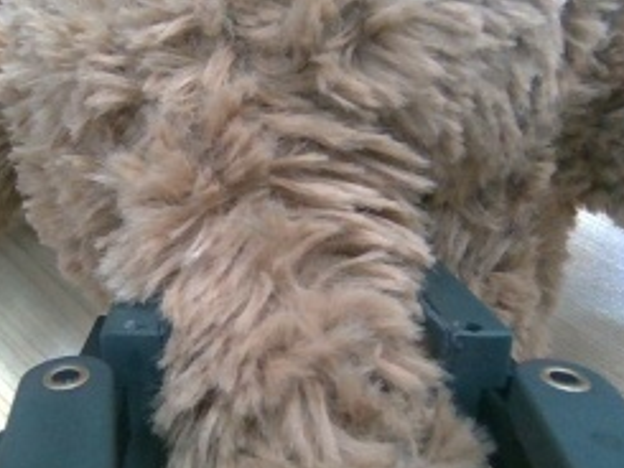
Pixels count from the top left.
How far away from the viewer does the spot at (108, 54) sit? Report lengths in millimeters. Maybe 82 mm.
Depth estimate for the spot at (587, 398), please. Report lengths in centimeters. The spot at (587, 398) sits about 7.1 cm away.
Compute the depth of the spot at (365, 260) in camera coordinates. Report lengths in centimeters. About 7.8 cm.
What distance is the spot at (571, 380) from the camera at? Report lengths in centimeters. I'd estimate 7.6 cm.
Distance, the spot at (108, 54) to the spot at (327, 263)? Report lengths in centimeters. Looks like 4.6 cm.
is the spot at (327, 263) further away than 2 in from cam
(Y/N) Y
